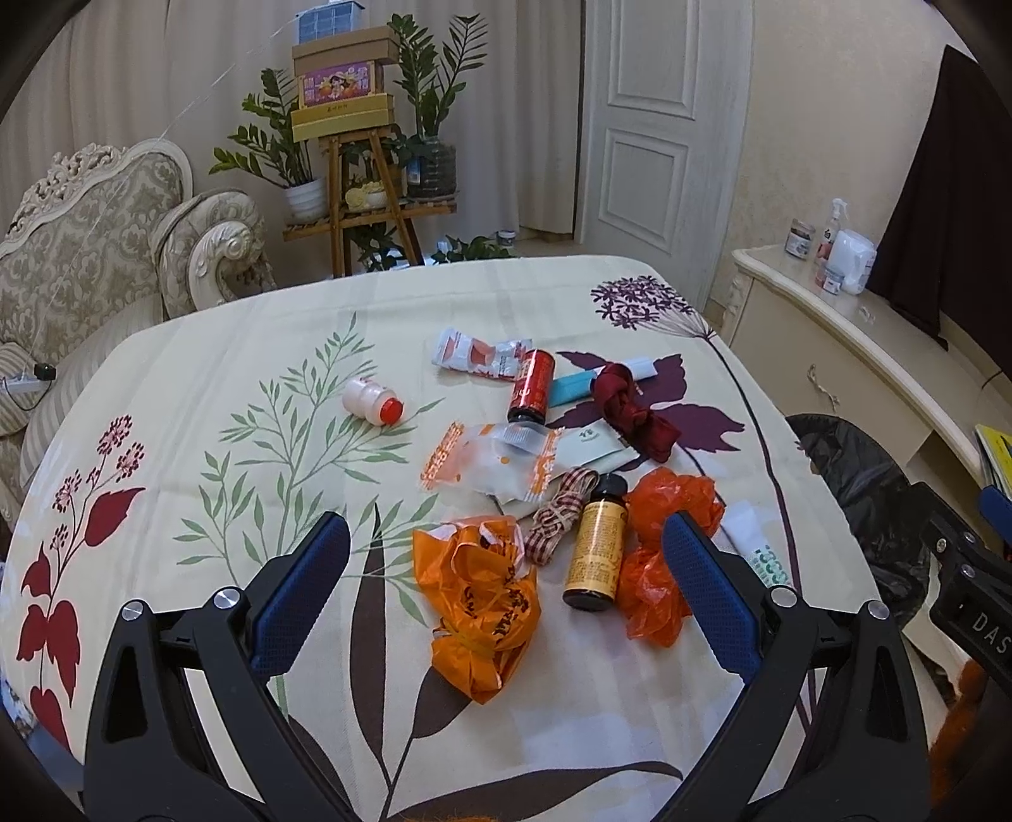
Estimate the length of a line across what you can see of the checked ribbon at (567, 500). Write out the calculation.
Real span ≈ 5.5 cm
Endpoints: (527, 557), (591, 469)
Span in pixels = √((591 − 527)² + (557 − 469)²) = 109 px
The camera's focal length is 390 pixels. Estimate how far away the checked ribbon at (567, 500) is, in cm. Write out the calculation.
Depth = focal length × real span / span in pixels = 390 × 5.5 / 109 = 19.7 cm
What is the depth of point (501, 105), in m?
1.476
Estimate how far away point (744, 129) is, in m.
0.974
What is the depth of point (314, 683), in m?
0.131
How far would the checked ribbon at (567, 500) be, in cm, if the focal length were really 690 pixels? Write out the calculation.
Depth = focal length × real span / span in pixels = 690 × 5.5 / 109 = 34.8 cm
